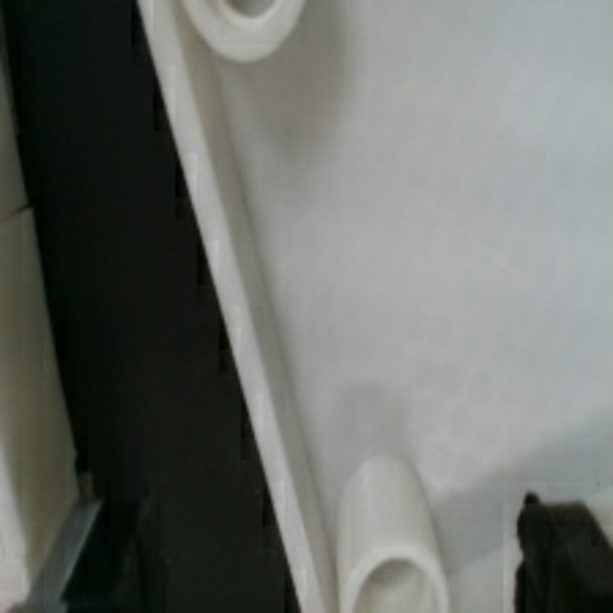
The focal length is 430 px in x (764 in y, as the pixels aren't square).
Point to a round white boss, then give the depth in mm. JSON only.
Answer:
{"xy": [384, 548], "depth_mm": 123}

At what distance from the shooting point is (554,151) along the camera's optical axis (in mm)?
131

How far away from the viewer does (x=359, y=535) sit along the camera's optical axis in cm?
12.9

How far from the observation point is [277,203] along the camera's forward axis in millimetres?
131

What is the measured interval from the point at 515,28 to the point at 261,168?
0.077 metres

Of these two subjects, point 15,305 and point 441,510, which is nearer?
point 15,305

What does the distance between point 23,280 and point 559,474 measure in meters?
0.176

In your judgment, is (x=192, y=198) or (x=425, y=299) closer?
(x=192, y=198)

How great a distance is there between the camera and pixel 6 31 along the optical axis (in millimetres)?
123

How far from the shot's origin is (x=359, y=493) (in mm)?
139

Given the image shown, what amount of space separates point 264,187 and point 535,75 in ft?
0.268

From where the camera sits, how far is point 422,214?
133 millimetres

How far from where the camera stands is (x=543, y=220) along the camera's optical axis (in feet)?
0.441

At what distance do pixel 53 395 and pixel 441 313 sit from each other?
12.5cm

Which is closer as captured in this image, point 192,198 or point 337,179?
point 192,198

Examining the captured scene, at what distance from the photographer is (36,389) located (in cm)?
13.2

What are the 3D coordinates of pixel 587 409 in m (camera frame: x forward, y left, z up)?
(0.145, -0.093, -0.020)

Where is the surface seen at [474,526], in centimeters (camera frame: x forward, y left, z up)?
(15.1, -5.7, -4.4)
